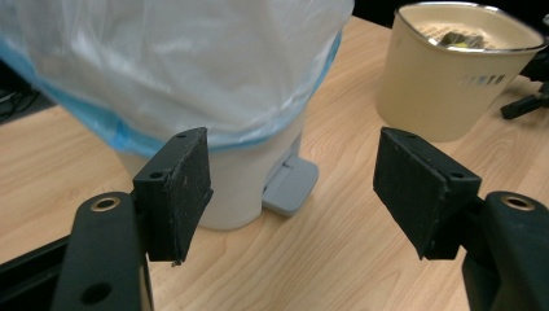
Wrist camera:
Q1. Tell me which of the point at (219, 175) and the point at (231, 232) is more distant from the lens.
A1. the point at (231, 232)

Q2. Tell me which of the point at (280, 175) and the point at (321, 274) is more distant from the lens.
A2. the point at (280, 175)

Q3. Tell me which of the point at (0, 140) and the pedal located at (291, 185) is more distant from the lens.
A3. the point at (0, 140)

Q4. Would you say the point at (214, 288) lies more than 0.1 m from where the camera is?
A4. yes

